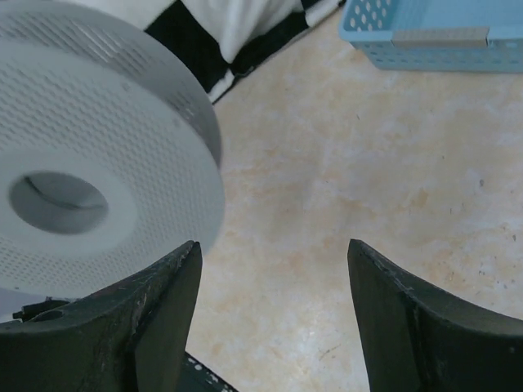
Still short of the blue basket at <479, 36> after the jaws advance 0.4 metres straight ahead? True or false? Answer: false
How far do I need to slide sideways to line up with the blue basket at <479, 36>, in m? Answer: 0.158 right
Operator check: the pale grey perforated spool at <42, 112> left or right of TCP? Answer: left
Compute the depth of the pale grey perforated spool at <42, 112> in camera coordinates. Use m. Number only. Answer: 0.169
